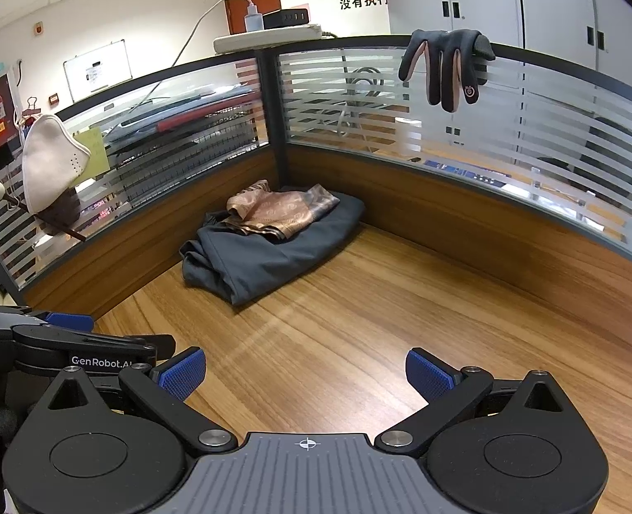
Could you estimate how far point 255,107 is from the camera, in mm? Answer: Somewhere near 579mm.
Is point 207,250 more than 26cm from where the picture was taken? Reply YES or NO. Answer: YES
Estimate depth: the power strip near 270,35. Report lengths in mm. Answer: The depth is 415mm.
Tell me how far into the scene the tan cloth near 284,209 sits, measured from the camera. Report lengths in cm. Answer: Somewhere near 55.7cm.
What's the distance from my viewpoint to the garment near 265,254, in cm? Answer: Depth: 47.5cm.
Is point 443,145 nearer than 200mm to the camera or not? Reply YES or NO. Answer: NO
